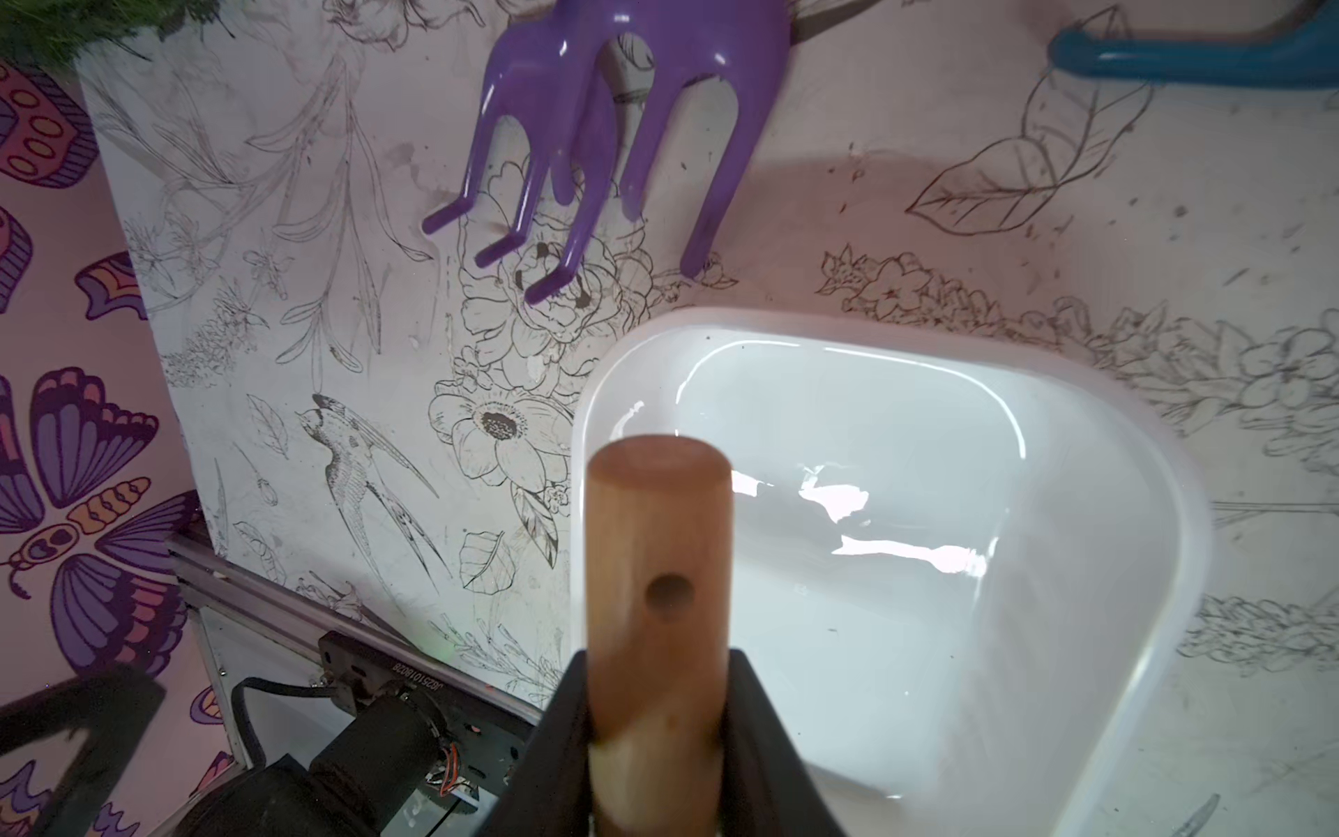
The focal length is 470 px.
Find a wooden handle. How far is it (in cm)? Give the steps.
Position in the image: (648, 577)
Edge pixels: (588, 636), (727, 636)
Span in the image = 727 - 588 = 139 px
Actual span ≈ 2.0 cm
Depth = focal length × actual span / span in the image = 470 × 2.0 / 139 = 6.8 cm
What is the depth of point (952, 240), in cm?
16.0
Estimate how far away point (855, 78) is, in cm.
15.8
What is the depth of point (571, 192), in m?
0.202
